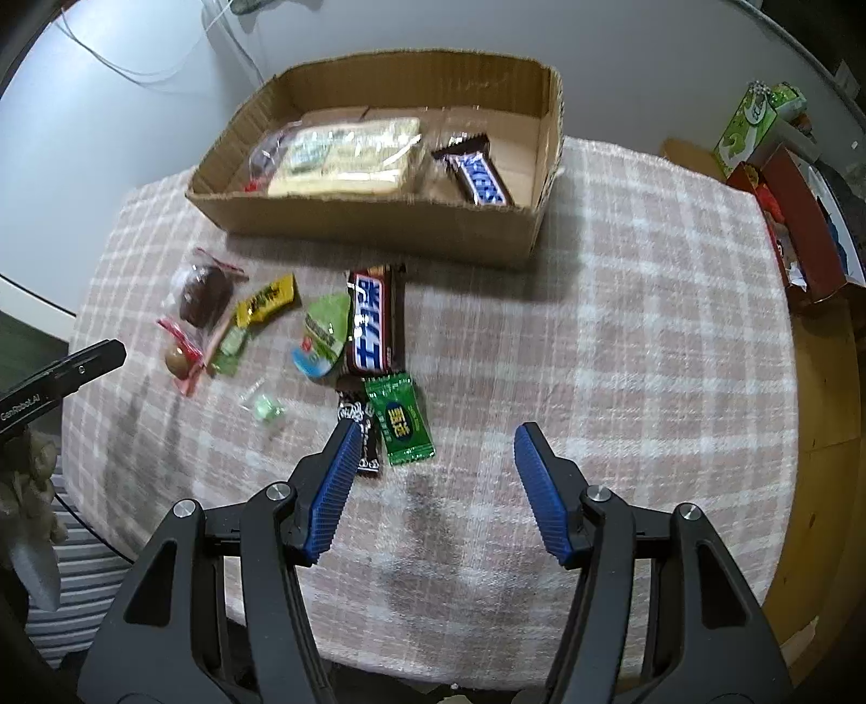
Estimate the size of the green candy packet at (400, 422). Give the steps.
Real span ≈ 4.8 cm
Edges: (386, 377), (413, 461)
Apparent span = √((413 − 386)² + (461 − 377)²) = 88 px
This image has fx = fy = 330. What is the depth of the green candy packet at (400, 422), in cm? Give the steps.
Distance from the camera = focal length × real span / apparent span = 330 × 4.8 / 88 = 18.0 cm
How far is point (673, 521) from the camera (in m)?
0.060
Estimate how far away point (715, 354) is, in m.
0.166
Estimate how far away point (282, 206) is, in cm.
17.2
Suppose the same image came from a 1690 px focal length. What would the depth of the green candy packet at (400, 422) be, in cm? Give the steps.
Distance from the camera = focal length × real span / apparent span = 1690 × 4.8 / 88 = 92.2 cm
